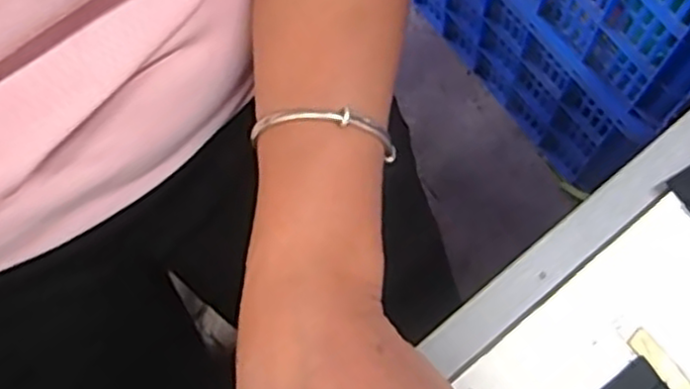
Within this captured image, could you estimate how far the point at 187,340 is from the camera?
0.52 metres

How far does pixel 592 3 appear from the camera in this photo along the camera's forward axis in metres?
0.70

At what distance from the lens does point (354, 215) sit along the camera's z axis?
0.29m

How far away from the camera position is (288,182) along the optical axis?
0.944 ft

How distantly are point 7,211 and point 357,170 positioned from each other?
0.510ft

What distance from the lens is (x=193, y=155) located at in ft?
1.25

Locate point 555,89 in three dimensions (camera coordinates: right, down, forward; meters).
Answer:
(0.280, -0.140, 0.912)

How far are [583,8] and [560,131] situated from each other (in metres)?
0.29

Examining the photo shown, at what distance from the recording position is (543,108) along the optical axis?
3.216 ft

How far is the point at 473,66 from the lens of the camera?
1.10 meters

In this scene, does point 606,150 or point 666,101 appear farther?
point 606,150

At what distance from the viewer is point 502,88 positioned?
108.9 centimetres

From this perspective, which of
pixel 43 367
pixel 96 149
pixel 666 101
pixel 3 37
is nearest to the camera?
pixel 3 37

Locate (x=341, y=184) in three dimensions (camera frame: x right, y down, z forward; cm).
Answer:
(0.0, -0.4, 29.3)

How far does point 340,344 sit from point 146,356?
29.2 centimetres

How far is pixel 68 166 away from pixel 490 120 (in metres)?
0.85

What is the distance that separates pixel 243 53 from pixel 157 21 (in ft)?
0.18

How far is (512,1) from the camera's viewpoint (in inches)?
32.80

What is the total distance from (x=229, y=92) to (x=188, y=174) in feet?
0.17

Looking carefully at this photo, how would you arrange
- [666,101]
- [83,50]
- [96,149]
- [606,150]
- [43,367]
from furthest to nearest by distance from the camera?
1. [606,150]
2. [666,101]
3. [43,367]
4. [96,149]
5. [83,50]

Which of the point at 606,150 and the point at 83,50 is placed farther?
the point at 606,150

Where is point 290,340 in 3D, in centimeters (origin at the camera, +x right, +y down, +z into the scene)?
(-1.8, 5.0, 25.7)

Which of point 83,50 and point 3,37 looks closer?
point 3,37
